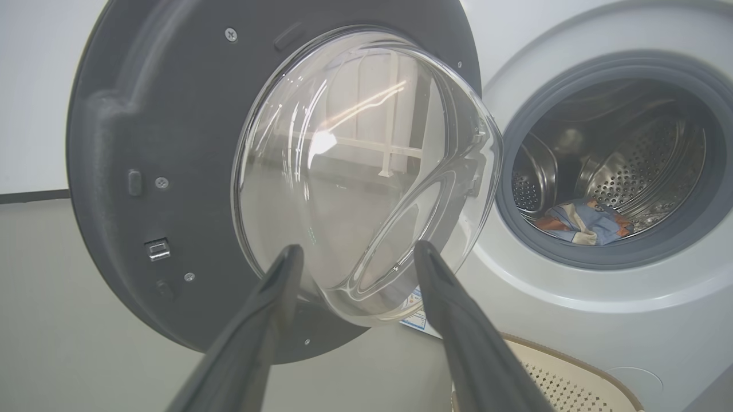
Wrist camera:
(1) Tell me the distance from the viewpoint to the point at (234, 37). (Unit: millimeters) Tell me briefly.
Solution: Maybe 164 mm.
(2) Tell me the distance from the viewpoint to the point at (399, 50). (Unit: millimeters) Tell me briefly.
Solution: Maybe 234 mm.
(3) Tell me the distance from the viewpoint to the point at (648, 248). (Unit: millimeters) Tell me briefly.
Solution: Maybe 422 mm.
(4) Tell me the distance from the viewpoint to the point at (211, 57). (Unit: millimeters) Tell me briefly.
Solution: Maybe 160 mm.
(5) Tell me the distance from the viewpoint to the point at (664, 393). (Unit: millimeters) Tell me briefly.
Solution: Maybe 465 mm.
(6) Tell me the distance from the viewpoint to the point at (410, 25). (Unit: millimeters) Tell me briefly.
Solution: Maybe 255 mm.
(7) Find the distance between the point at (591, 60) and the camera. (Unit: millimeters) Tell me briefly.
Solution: Close to 367 mm.
